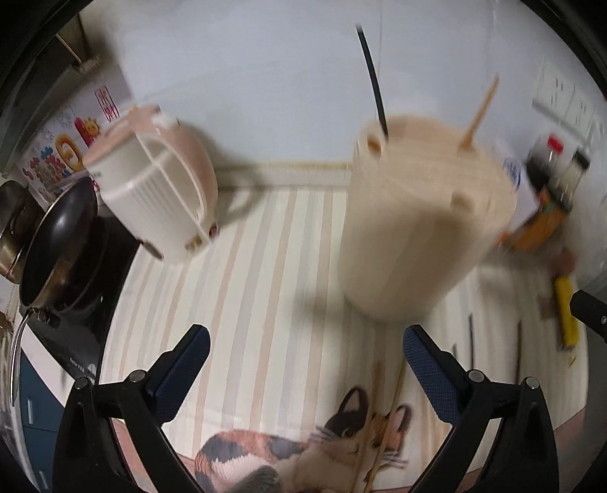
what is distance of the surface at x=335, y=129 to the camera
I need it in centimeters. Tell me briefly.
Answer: Relative to the camera, the surface at x=335, y=129 sits at a depth of 32.8 centimeters.
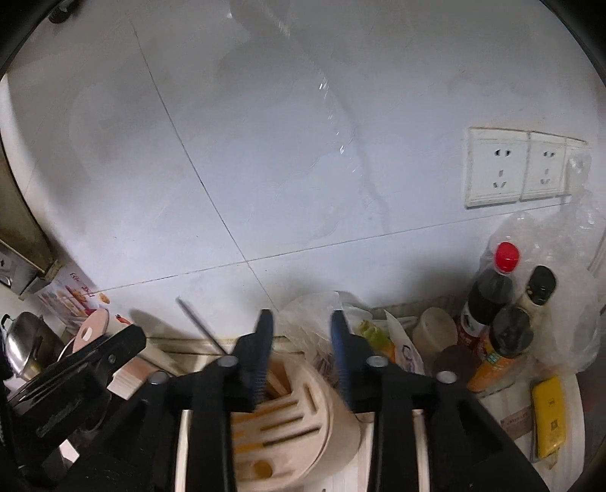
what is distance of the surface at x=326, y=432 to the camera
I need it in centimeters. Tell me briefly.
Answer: Relative to the camera, the surface at x=326, y=432 sits at a depth of 13.8 centimeters.
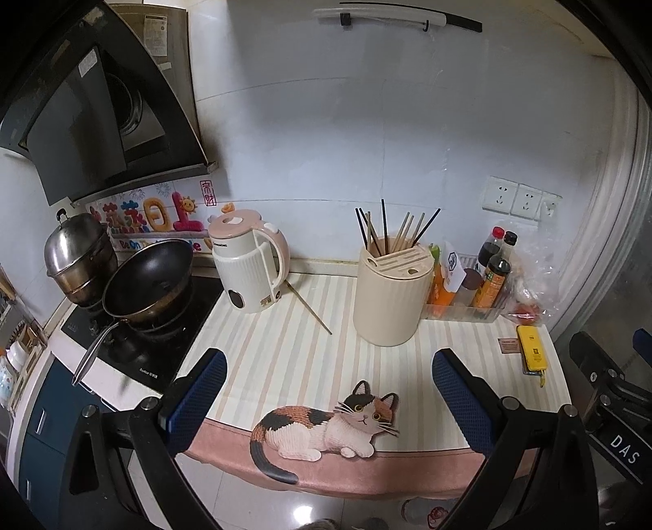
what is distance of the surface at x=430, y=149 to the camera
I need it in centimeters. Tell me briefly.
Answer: Relative to the camera, the surface at x=430, y=149 sits at a depth of 45.6 centimeters.
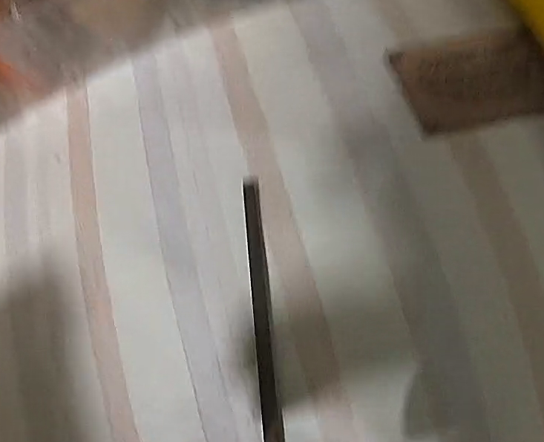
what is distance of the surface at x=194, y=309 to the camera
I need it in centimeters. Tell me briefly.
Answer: Relative to the camera, the surface at x=194, y=309 sits at a depth of 15.9 centimeters.
